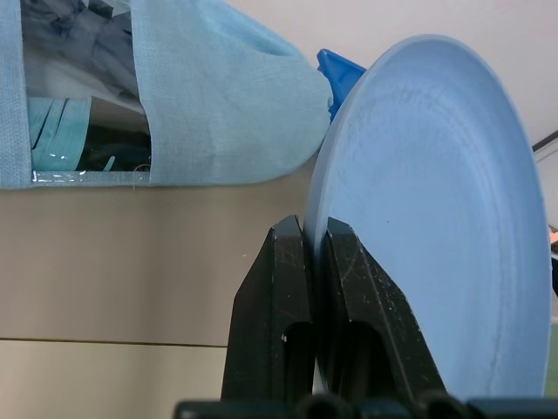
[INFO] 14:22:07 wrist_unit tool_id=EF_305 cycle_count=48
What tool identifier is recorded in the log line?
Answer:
EF_305
Farther one, pixel (411, 336) or the soft light blue cloth bag located at (209, 105)?
Answer:
The soft light blue cloth bag located at (209, 105)
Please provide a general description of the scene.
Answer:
A black gripper holds a light blue, plate-like object by its edge. Behind it, a light blue fabric item with a clear window, through which dark and teal contents are visible, rests against a beige surface. A crumpled piece of darker blue material is partly hidden behind the held object.
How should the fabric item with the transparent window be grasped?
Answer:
Gently, by its soft fabric, avoiding the clear window.
Does the gap between the lens and pixel (289, 54) exceed 91 centimetres?
Answer:
No
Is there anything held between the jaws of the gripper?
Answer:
Yes, the jaws are holding a round, light blue object by its rim.
how far away is pixel (385, 176) from the camera in this shot
Report lengths in centimeters. Spell it out.
Answer:
Fourteen centimetres
